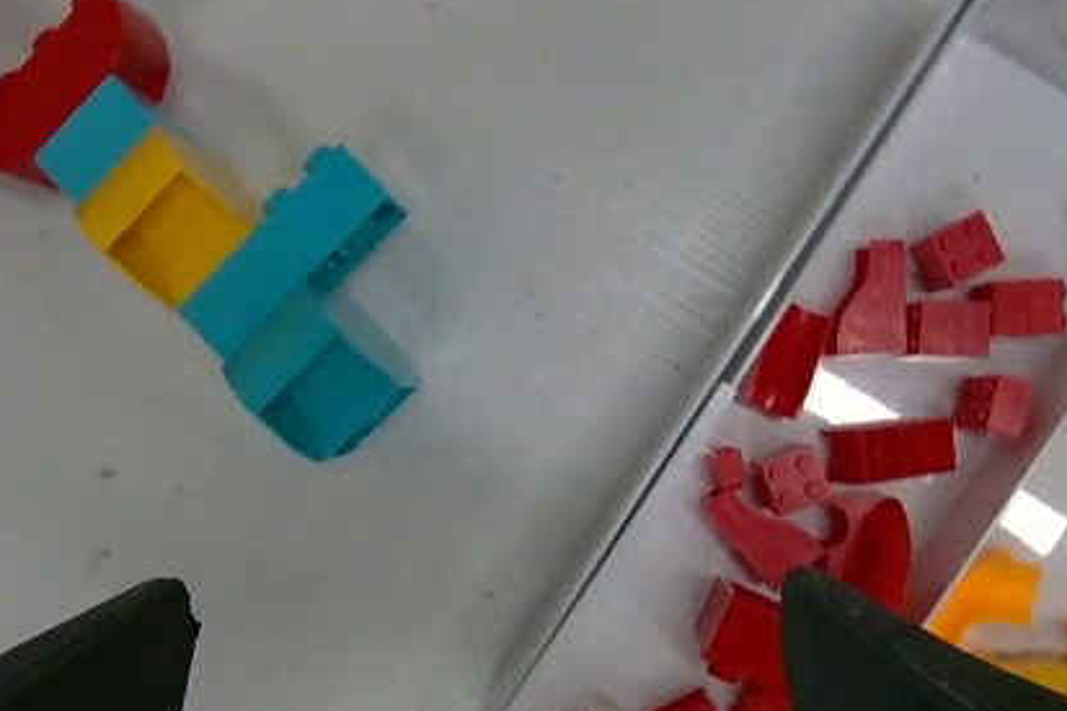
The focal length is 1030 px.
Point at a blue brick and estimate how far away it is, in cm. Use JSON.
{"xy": [114, 120], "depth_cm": 27.1}
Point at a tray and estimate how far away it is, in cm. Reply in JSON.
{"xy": [1045, 89], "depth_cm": 28.9}
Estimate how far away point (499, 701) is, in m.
0.323
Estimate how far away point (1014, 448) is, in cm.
28.1
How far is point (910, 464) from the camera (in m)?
0.287
